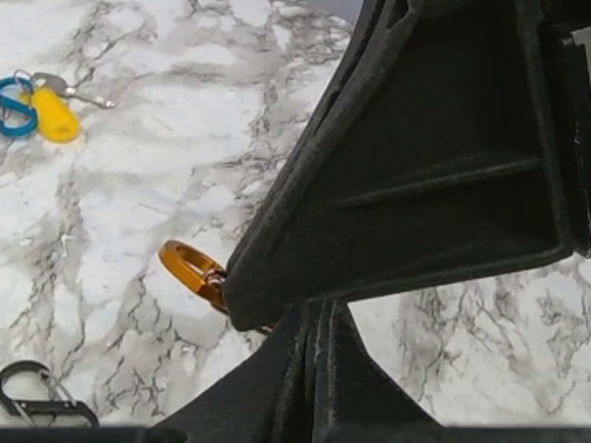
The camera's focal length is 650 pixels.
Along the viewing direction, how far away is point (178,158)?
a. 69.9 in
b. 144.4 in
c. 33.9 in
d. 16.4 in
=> d.
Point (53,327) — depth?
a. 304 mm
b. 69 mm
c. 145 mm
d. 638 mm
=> a.
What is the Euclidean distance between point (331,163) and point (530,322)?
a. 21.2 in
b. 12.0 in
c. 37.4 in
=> b.
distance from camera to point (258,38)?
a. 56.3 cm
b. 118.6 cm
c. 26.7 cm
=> a.
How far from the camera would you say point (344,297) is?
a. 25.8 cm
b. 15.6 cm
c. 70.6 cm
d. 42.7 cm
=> b.
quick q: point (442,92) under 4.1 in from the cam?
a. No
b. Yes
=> a.
